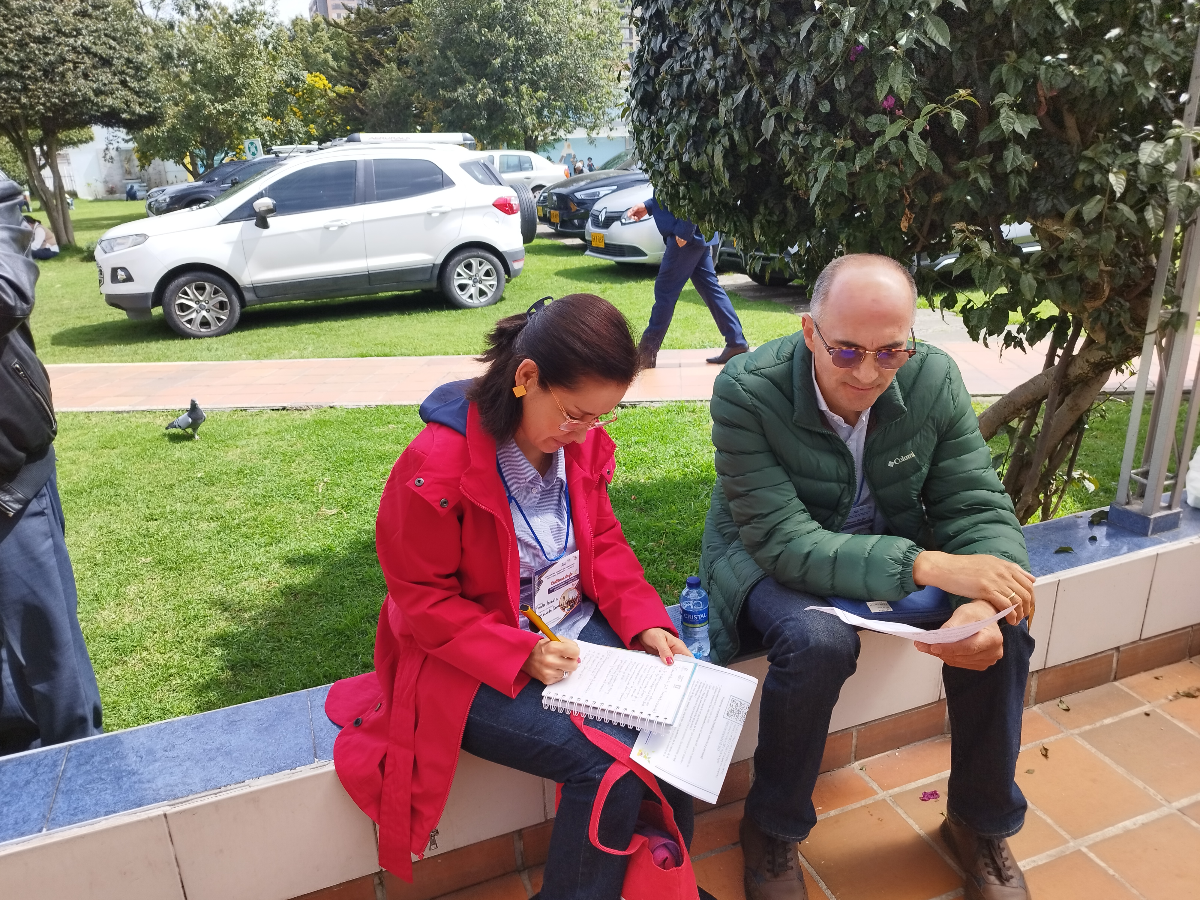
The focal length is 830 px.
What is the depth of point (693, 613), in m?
1.746
